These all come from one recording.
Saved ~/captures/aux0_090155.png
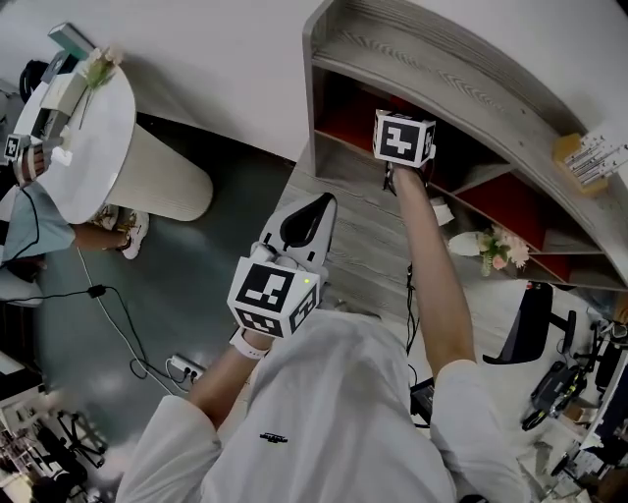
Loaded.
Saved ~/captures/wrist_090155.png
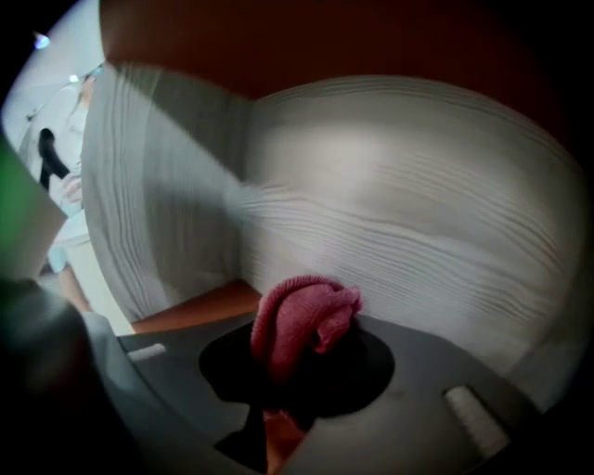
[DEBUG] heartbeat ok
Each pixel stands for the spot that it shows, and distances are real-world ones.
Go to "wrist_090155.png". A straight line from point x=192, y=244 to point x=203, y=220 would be 0.02 m long.
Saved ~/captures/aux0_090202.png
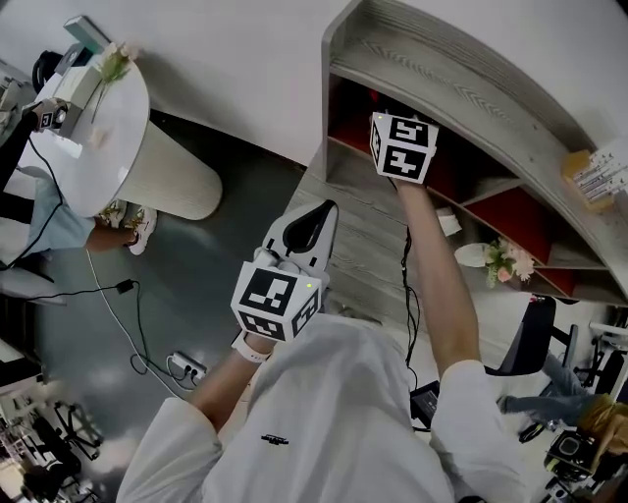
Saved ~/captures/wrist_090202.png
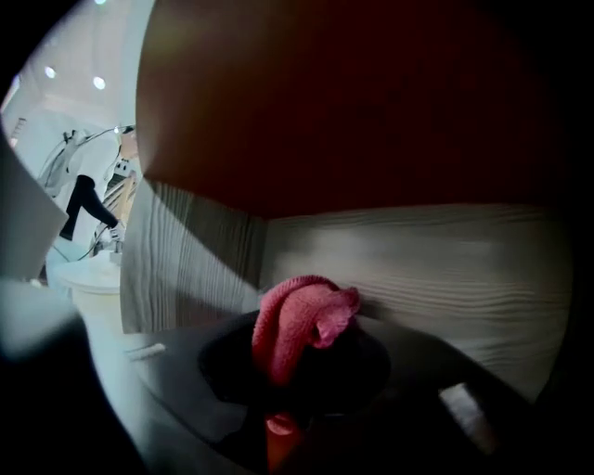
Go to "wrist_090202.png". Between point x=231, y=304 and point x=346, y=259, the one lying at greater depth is point x=231, y=304.
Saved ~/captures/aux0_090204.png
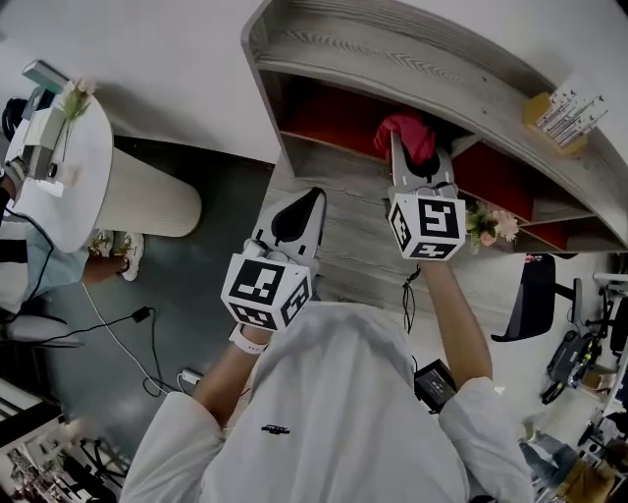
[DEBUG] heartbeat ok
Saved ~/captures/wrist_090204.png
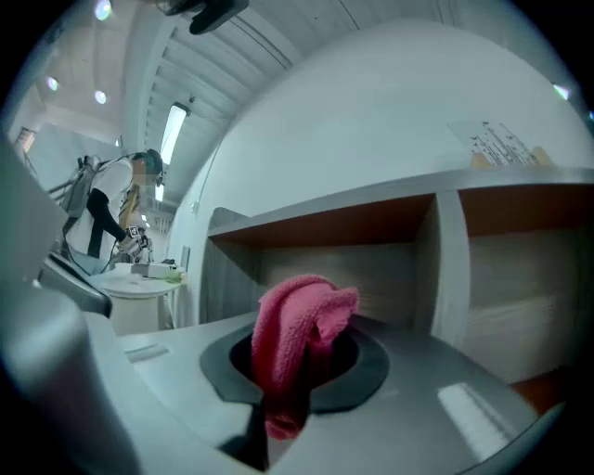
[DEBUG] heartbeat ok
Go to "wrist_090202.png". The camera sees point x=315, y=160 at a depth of 0.06 m.
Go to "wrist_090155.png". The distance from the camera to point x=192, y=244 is 0.11 m.
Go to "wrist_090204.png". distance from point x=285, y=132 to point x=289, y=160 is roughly 0.17 m
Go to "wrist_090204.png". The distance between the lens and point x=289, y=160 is 0.37 m.
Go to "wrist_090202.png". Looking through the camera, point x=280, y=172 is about 0.07 m away.
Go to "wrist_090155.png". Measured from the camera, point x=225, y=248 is 0.13 m away.
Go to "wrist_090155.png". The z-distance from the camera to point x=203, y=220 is 0.11 m.
